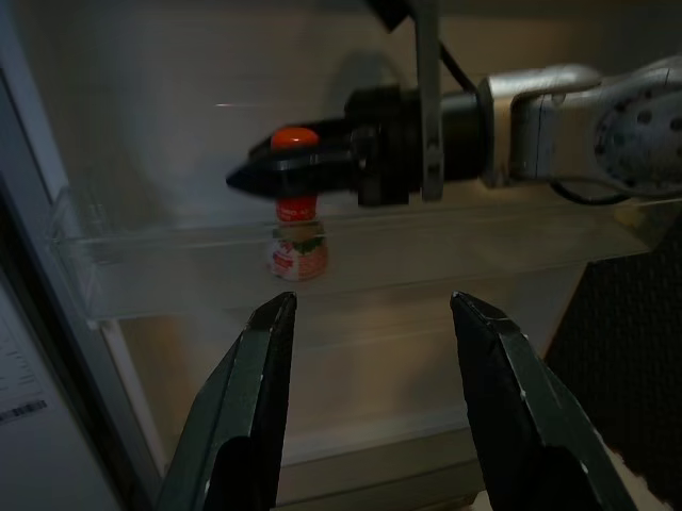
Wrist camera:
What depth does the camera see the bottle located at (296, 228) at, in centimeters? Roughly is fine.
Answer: 25 cm
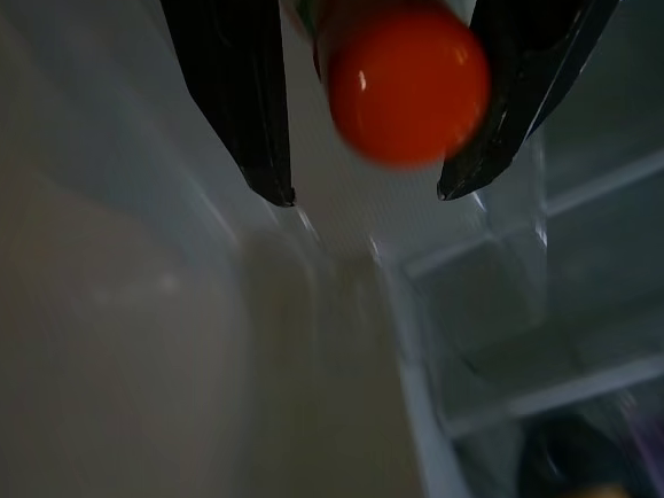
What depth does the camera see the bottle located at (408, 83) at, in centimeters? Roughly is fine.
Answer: 7 cm
